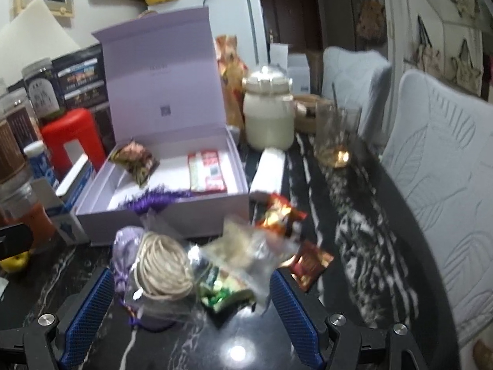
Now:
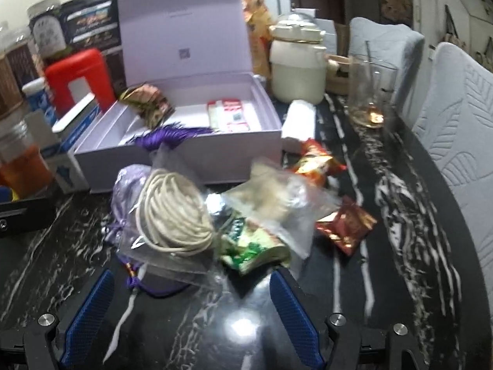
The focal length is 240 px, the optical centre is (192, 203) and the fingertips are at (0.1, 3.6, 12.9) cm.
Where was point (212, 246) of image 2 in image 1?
[193, 292]
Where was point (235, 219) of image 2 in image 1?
[211, 268]
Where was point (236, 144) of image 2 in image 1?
[211, 205]
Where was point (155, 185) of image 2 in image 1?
[147, 248]
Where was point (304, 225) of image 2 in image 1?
[265, 271]
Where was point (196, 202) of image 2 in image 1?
[179, 257]
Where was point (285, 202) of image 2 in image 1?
[249, 254]
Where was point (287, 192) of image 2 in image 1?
[251, 246]
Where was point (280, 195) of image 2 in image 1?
[246, 249]
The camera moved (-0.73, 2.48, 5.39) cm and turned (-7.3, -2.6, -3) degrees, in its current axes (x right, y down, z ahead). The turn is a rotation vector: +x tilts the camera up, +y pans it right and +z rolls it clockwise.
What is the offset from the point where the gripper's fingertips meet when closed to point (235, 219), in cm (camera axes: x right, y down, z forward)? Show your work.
Same point in image 1: (211, 268)
Lens distortion: too large to triangulate
Depth by eye ≈ 19.5 cm
Right of the camera = (x - centre x) * depth / focal length = (235 - 192) * 19.5 / 240 = 3.5 cm
Down from the camera = (y - centre y) * depth / focal length = (219 - 203) * 19.5 / 240 = 1.3 cm
Offset = (right, down, depth) - fingertips = (3.5, 1.3, 19.5) - (0.1, 3.6, 12.9) = (3.4, -2.3, 6.6) cm
Is that point where the fingertips would close? no
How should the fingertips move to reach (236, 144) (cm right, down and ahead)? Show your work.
Same point in image 1: (211, 205)
Lens distortion: too large to triangulate
Depth by eye ≈ 21.8 cm
Right of the camera ≈ 4.1 cm
Down from the camera ≈ -5.6 cm
Offset = (right, down, depth) - fingertips = (4.1, -5.6, 21.8) - (0.1, 3.6, 12.9) = (4.0, -9.2, 8.9) cm
Is that point where the fingertips would close? no
